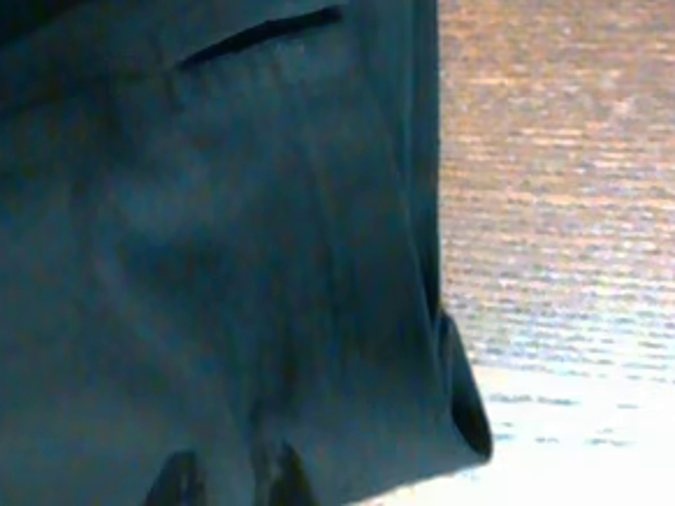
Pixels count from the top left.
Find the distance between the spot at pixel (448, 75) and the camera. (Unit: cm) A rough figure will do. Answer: Roughly 18 centimetres
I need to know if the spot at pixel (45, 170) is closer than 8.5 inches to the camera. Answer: Yes
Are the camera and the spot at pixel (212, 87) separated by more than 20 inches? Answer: No
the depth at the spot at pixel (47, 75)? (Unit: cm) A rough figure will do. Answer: Roughly 17 centimetres
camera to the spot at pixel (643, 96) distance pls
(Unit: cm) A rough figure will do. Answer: Roughly 18 centimetres
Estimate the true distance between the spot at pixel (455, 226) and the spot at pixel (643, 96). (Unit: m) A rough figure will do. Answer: Roughly 0.05 metres
